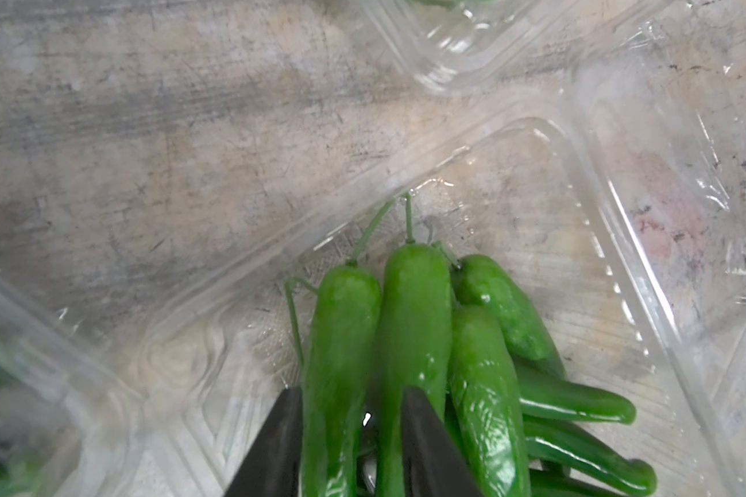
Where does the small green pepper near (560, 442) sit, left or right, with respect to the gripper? Right.
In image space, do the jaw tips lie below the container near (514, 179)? Yes.
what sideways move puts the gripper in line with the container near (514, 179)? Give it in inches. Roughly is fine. Right 3 in.
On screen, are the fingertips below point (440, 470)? No.
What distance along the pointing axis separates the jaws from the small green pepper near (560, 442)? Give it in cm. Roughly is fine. 2 cm.
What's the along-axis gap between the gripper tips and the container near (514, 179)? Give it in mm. 89 mm.
